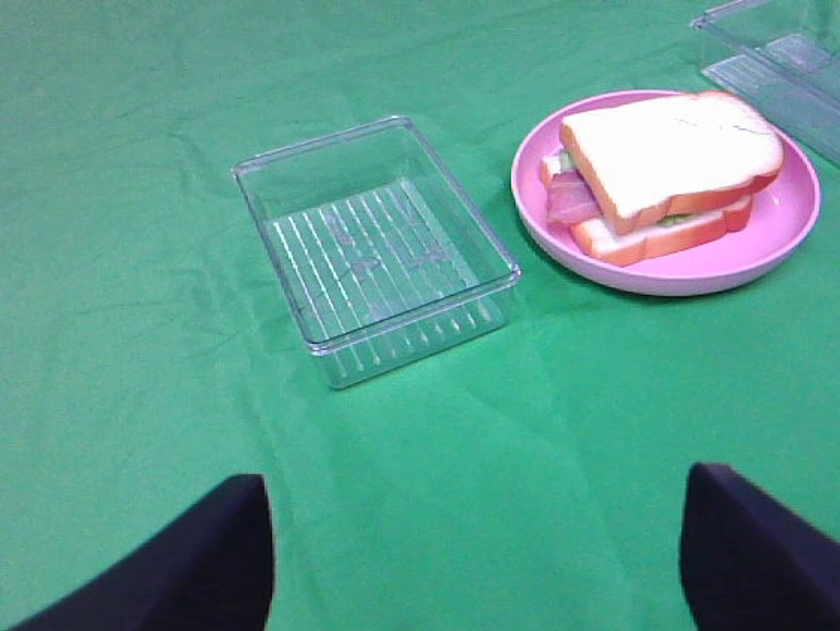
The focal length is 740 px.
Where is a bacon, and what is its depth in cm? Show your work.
Position in the image: (573, 205)
Endpoints: (548, 204), (589, 190)
Size in the image = √((589 - 548)² + (204 - 190)²) = 43 px
Actual size ≈ 3.0 cm
Depth = focal length × actual size / size in the image = 740 × 3.0 / 43 = 51.6 cm
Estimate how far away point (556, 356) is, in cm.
45.5
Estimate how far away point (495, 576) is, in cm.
36.6
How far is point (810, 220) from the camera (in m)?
0.48
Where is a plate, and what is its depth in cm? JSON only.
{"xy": [739, 257], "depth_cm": 50.1}
